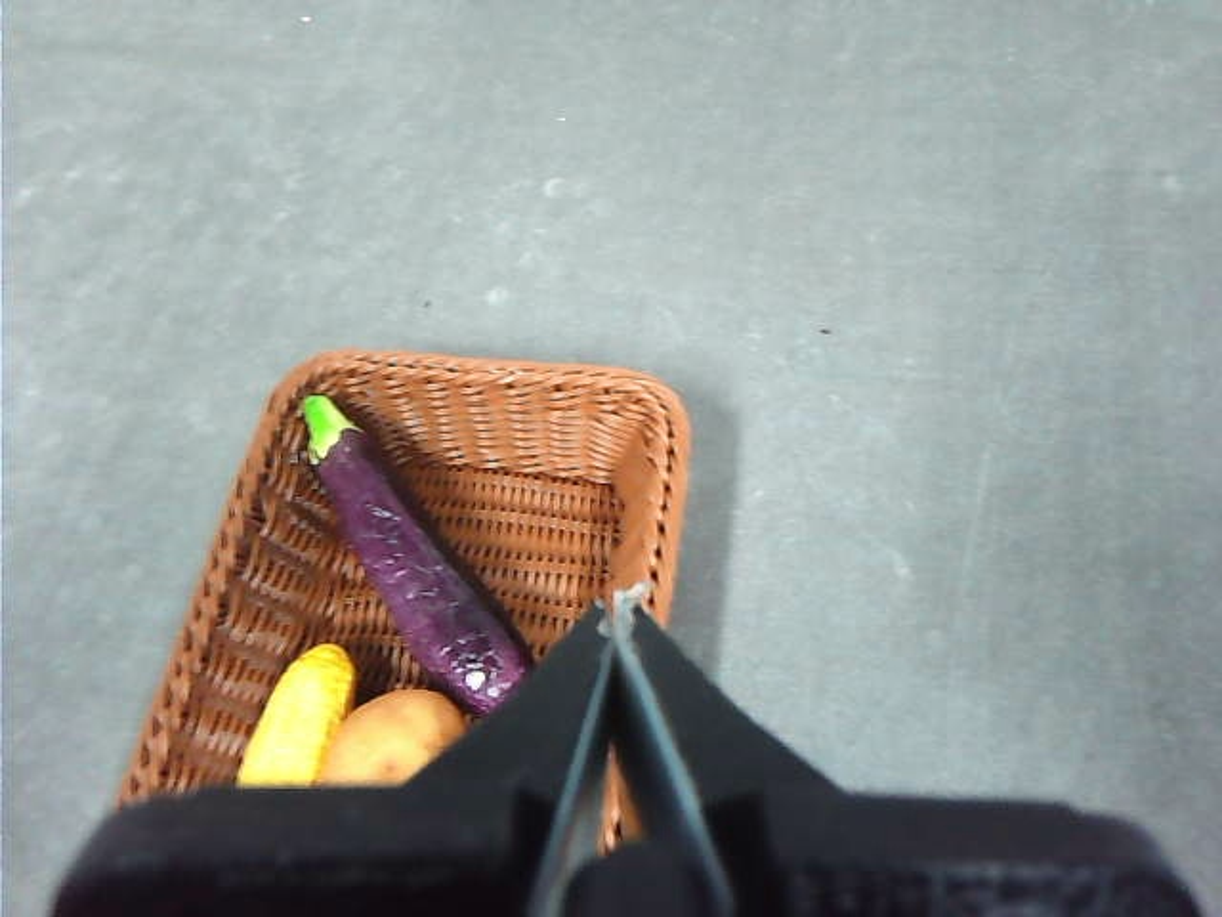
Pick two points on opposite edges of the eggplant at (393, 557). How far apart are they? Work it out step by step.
Actual size ≈ 3.3 cm
Opposite edges: (367, 578), (429, 530)
Apparent size = √((429 − 367)² + (578 − 530)²) = 78 px
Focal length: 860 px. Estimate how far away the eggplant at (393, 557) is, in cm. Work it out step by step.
Depth = focal length × actual size ÷ apparent size = 860 × 3.3 ÷ 78 = 36.4 cm
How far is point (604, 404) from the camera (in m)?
0.389
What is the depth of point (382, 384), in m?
0.403
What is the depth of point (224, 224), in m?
0.530
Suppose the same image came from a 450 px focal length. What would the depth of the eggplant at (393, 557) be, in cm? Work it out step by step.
Depth = focal length × actual size ÷ apparent size = 450 × 3.3 ÷ 78 = 19.0 cm
